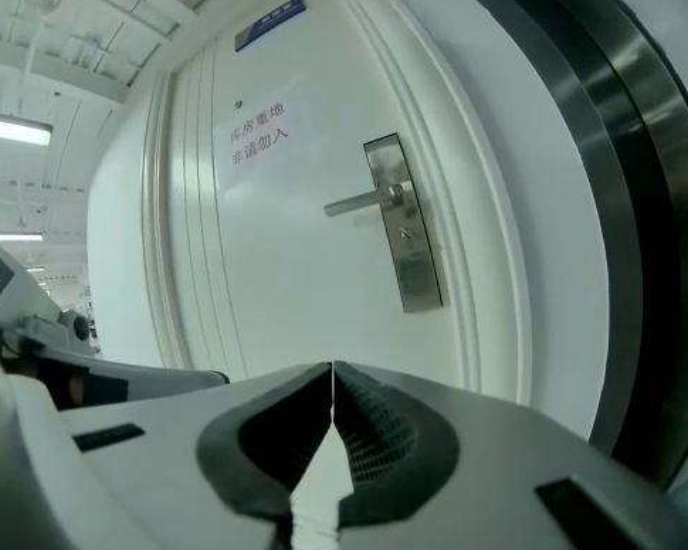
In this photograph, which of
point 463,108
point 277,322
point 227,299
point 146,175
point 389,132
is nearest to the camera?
point 463,108

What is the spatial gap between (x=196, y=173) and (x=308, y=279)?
542mm

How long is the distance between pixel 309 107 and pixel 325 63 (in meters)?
0.141

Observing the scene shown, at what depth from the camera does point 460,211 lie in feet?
1.001

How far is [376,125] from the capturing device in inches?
14.70

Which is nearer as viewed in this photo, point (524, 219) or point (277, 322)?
point (524, 219)

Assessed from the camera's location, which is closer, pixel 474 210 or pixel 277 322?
pixel 474 210

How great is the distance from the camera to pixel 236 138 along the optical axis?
1.640 feet

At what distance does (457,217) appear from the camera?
30.9cm

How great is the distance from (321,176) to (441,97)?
0.909 feet

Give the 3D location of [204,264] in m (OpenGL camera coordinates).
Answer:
(-0.413, 0.028, -0.568)

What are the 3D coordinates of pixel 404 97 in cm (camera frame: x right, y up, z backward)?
(11.8, 32.9, -31.9)

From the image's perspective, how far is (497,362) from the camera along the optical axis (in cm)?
29.0

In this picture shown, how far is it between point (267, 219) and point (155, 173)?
638 millimetres

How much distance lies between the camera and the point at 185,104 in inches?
23.68

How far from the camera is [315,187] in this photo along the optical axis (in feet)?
1.409

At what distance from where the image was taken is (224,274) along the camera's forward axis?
1.765ft

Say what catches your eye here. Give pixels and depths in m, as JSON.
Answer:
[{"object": "white door", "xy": [292, 255], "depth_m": 0.459}, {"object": "lever handle", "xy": [359, 201], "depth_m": 0.334}, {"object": "door lock", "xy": [400, 228], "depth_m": 0.367}]
